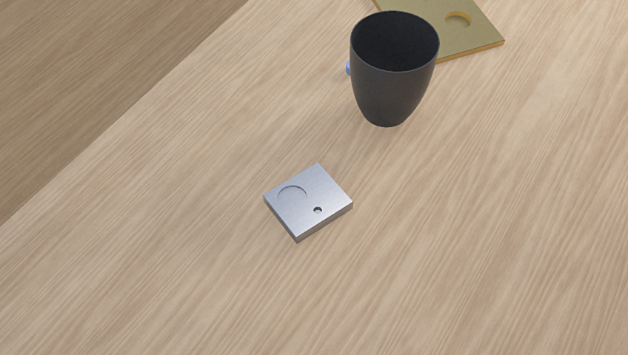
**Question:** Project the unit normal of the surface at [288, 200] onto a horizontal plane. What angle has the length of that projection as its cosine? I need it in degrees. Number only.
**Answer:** 90

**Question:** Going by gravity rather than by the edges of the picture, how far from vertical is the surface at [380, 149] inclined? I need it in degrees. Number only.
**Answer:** 90

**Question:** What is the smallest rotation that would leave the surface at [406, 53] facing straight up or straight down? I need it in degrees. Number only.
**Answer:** 83

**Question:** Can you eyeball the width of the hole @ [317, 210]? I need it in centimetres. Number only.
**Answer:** 0.9

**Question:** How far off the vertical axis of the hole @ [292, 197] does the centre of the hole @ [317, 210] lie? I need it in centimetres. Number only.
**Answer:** 3.0

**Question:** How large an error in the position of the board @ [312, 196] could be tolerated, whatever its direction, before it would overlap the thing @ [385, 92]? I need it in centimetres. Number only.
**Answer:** 8.0

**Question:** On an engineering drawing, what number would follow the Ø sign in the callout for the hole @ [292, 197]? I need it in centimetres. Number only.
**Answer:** 3.1

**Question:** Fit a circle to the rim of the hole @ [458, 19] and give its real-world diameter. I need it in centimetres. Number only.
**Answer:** 3.4

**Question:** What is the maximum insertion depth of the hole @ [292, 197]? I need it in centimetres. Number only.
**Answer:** 0.3

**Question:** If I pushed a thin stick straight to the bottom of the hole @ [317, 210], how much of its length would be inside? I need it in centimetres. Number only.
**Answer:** 0.7

